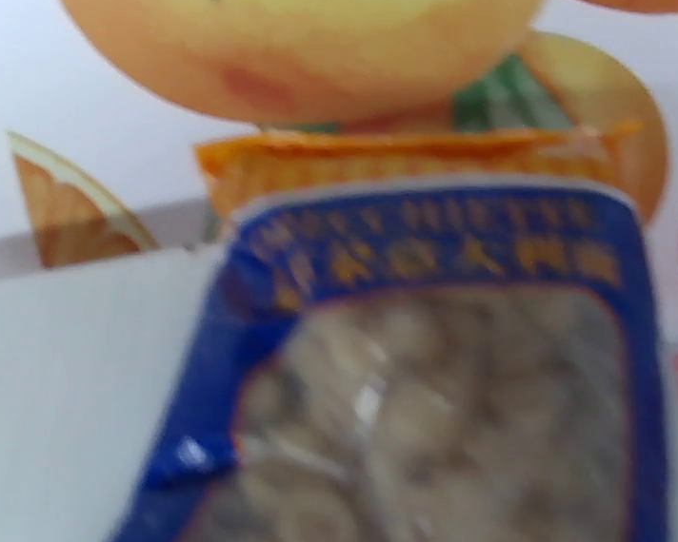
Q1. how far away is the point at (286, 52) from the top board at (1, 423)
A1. Approximately 10.5in

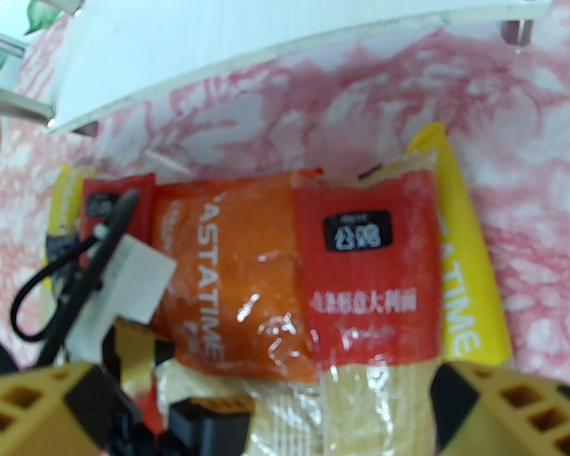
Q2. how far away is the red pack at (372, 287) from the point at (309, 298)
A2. Approximately 1.6in

